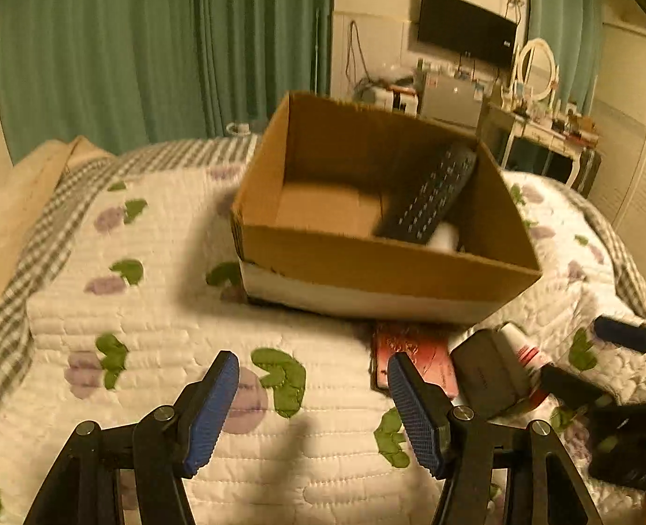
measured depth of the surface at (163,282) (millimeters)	230
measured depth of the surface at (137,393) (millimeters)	148
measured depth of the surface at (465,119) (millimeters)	1445
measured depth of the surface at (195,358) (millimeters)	165
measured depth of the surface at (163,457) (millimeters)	52
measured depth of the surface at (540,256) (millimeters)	263
